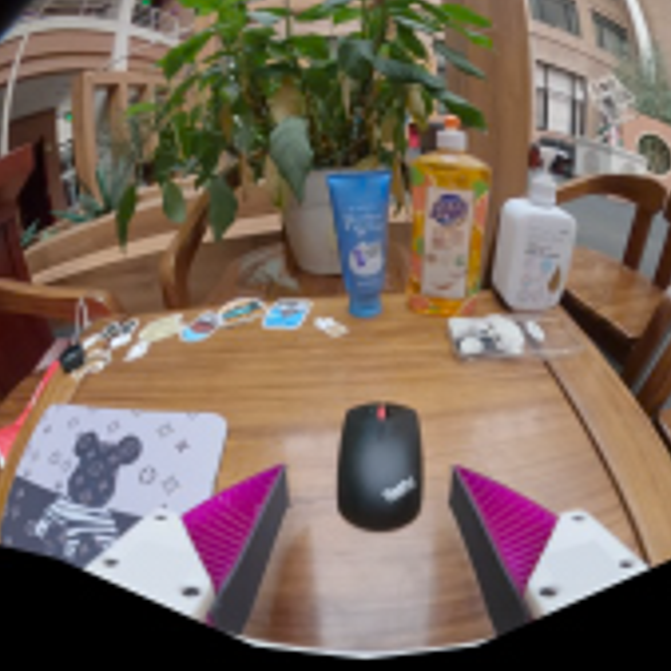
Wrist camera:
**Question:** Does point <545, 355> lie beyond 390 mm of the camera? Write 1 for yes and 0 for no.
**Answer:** 0

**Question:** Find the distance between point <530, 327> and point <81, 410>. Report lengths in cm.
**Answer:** 49.3 cm

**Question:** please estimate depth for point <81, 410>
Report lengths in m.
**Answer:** 0.292 m

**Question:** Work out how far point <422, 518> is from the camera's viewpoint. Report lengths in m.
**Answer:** 0.196 m

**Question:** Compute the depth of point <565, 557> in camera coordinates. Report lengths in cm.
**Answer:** 6.6 cm

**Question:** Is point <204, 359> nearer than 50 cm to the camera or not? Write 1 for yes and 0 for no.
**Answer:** 1

